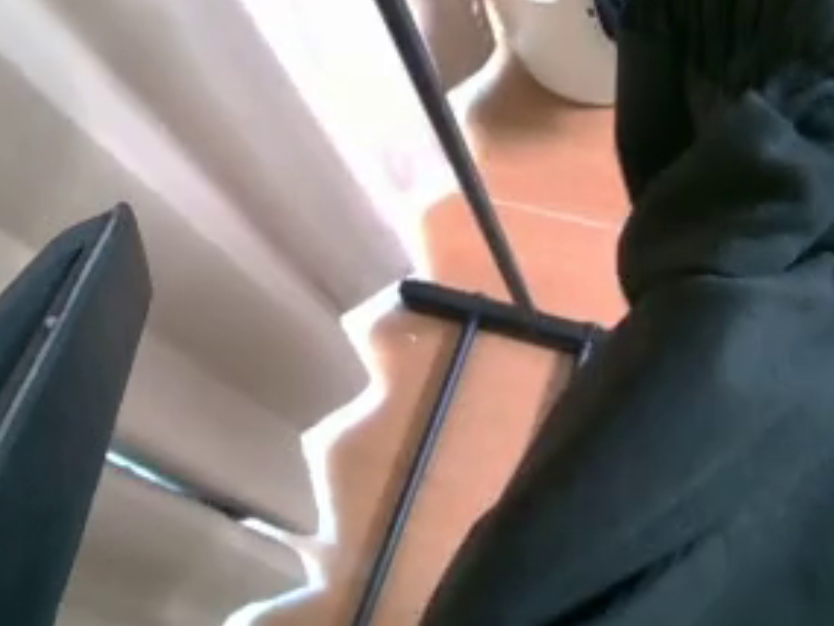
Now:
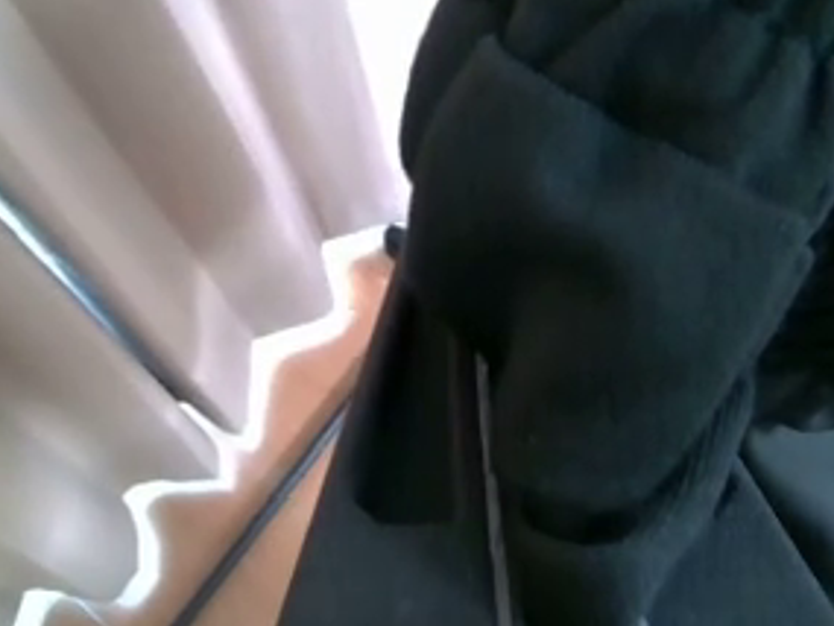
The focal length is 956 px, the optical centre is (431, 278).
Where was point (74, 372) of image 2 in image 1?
[132, 533]
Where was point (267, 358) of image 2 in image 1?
[320, 447]
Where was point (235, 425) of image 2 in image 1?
[306, 525]
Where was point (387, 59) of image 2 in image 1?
[348, 124]
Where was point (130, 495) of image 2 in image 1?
out of view
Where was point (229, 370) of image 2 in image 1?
[282, 473]
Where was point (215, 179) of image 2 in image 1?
[213, 298]
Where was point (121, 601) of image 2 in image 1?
out of view
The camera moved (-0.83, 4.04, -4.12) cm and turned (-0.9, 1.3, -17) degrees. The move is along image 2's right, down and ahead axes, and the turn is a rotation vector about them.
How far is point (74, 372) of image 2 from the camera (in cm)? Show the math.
Same point in image 1: (132, 533)
Lens distortion: small
With the camera's turn undone = (132, 533) rotated by (0.9, -1.3, 17) degrees = (50, 417)
Disparity in y = 417 − 372 = 45 px
Pixels from centre = 417 − 278 = 139 px
Depth = (focal length × move down − pixels from centre × move ahead) / disparity = (956 × 4.04 − 139 × (-4.12)) / 45 = (3862.24 − (-572.68)) / 45 = 4434.92 / 45 = 98.6 cm
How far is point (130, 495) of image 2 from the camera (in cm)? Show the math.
Same point in image 1: out of view, so can't triangulate
Depth ≈ 125.2 cm
